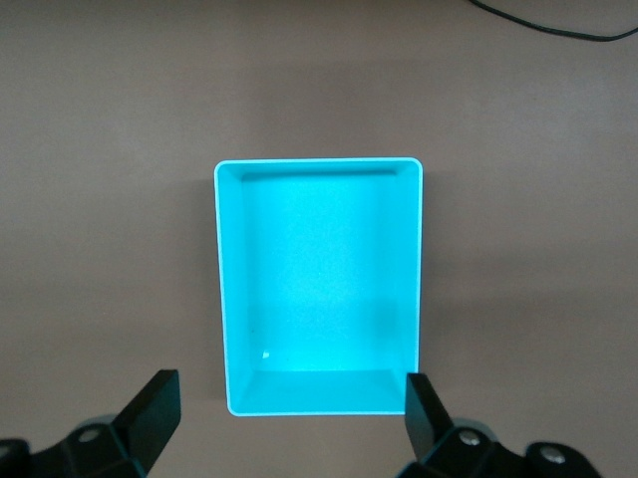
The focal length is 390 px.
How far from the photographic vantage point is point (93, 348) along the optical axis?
0.569 meters

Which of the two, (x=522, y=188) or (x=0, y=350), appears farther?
(x=0, y=350)

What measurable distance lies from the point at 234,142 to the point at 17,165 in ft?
1.013

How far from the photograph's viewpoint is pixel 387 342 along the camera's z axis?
21.84 inches

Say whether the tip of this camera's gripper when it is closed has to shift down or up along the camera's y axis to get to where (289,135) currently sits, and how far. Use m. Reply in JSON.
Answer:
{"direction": "up", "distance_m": 0.203}

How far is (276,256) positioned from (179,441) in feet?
1.078

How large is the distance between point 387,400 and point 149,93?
1.699 ft

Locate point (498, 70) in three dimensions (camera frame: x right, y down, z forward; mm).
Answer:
(238, -229, 513)

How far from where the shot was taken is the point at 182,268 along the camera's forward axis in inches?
21.74

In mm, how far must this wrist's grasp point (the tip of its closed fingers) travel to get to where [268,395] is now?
375

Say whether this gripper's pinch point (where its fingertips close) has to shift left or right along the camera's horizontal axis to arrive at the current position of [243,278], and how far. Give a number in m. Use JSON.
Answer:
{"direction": "left", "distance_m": 0.095}

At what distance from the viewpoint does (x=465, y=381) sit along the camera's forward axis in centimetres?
56.8

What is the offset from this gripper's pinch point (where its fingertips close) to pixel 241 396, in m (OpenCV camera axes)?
(-0.092, 0.141, 0.330)

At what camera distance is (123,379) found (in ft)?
1.885

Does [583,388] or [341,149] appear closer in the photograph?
[341,149]

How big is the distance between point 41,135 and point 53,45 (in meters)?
0.122

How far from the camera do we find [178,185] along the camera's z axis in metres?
0.537

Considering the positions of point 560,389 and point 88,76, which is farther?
point 560,389

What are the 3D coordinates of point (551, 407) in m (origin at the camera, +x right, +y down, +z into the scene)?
(0.345, 0.251, 0.572)

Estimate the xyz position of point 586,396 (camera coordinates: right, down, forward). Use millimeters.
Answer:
(395, 233, 570)

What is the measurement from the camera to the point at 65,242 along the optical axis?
549mm

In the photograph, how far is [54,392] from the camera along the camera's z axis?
57.8 centimetres

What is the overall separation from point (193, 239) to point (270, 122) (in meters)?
0.195

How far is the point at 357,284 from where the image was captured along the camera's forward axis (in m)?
0.547

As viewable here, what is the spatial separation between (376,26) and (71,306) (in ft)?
1.915
